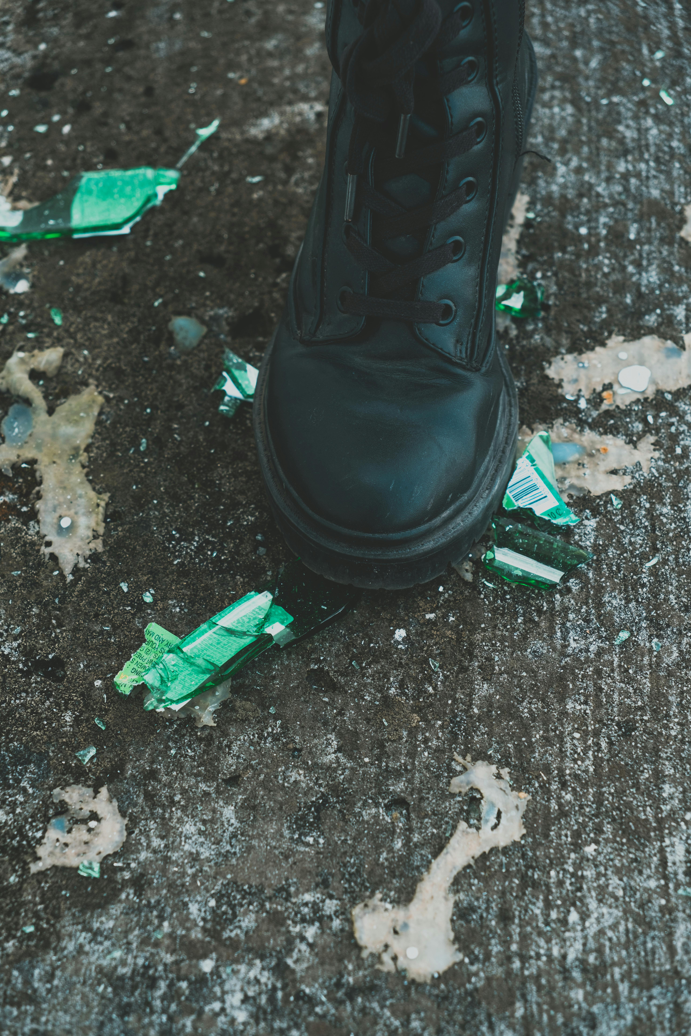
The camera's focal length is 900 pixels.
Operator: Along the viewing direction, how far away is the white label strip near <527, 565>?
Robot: Roughly 36.7 cm from the viewpoint.
